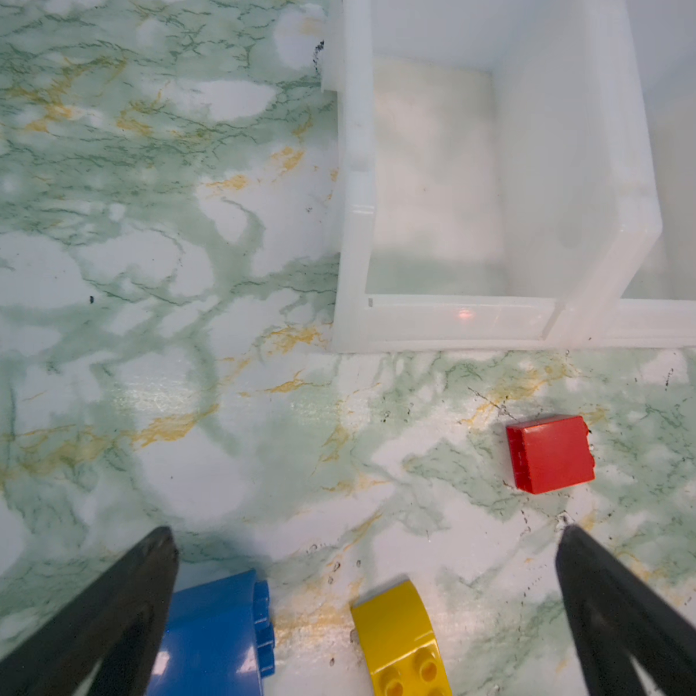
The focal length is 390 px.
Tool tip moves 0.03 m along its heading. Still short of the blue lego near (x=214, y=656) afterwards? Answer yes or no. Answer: No.
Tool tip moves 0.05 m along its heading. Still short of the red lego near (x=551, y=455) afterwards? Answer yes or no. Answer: Yes.
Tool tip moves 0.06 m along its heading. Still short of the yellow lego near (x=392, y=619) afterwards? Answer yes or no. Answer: No.
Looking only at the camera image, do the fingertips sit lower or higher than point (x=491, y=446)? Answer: Lower.
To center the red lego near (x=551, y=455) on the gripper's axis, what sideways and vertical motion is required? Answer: 0.100 m right, 0.062 m down.
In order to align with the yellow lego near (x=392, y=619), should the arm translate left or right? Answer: Right.
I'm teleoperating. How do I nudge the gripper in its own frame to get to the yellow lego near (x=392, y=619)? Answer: 0.015 m right, 0.105 m down, 0.041 m forward.
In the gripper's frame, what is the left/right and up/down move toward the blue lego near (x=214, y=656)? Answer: 0.054 m left, 0.079 m down.
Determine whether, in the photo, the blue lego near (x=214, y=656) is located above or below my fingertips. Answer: Below.
